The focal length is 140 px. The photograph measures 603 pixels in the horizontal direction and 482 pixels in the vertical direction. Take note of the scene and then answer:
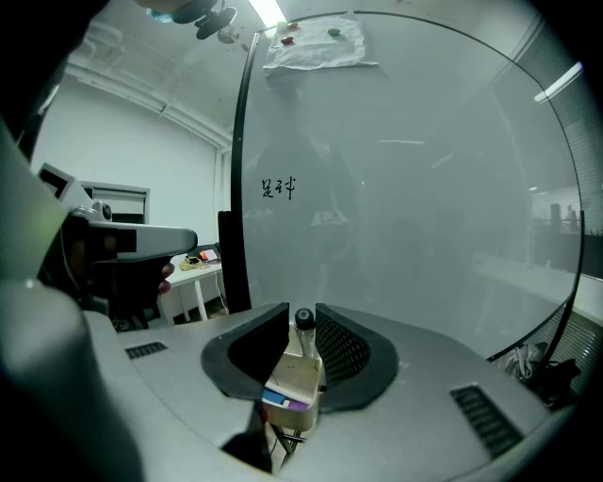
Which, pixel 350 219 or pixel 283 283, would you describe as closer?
pixel 350 219

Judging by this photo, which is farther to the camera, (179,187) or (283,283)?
(179,187)

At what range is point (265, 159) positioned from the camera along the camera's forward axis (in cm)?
18.2

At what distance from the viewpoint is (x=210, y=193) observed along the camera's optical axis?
213.6cm

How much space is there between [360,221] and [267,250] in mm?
126

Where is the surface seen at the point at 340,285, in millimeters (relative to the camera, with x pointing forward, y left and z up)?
(171, -48, -60)

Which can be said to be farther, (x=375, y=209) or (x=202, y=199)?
(x=202, y=199)

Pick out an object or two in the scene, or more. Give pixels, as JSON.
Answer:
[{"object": "whiteboard marker", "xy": [301, 341]}]

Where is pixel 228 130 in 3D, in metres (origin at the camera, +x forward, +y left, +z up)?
(2.057, 1.333, 1.955)

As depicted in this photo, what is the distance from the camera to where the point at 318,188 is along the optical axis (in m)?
0.168

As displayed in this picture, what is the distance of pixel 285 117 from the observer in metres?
0.170

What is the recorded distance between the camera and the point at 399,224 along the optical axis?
0.148m

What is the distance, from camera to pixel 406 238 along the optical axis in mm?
147

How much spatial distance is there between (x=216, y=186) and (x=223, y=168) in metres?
0.400

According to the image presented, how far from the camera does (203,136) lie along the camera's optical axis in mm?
1803

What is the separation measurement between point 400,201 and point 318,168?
0.349 feet

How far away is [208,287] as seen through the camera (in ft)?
6.481

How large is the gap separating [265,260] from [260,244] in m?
0.023
